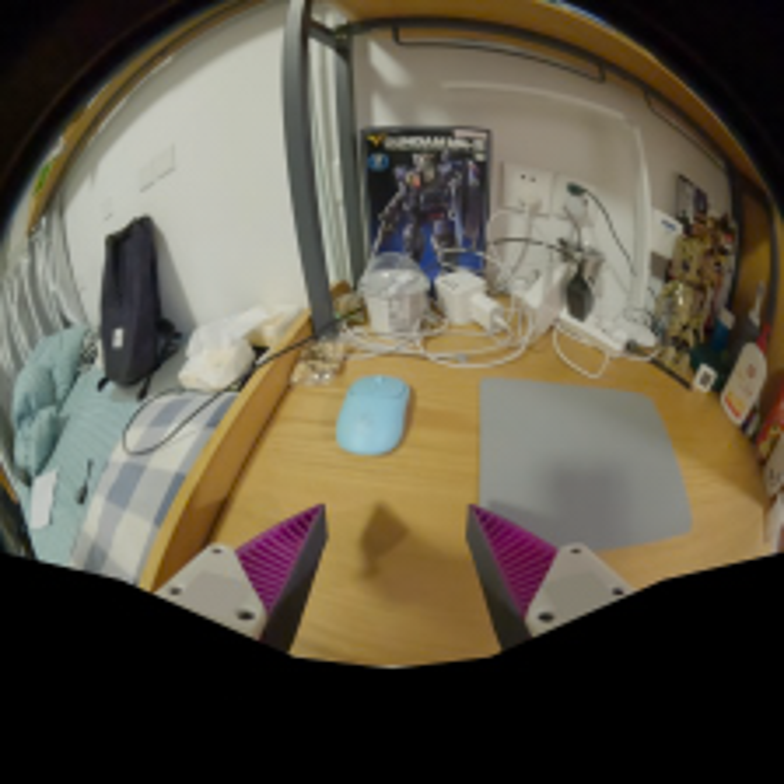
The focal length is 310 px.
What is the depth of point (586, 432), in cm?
28.6
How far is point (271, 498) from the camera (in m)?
0.257
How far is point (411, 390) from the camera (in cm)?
35.4
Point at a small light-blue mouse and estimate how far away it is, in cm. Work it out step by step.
Location: (372, 421)
Endpoints: (341, 414), (404, 414)
Size in pixels = 404 - 341 = 63 px
Real size ~ 6.1 cm
Distance = focal length * real size / size in pixels = 310 * 6.1 / 63 = 30.0 cm
